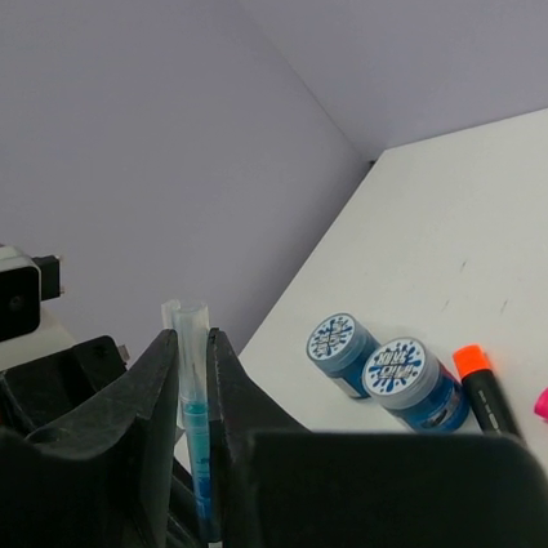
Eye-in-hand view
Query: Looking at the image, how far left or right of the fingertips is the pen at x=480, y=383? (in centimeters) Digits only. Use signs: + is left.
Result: -23.3
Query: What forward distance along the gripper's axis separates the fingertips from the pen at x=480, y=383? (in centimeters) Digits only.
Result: 12.8
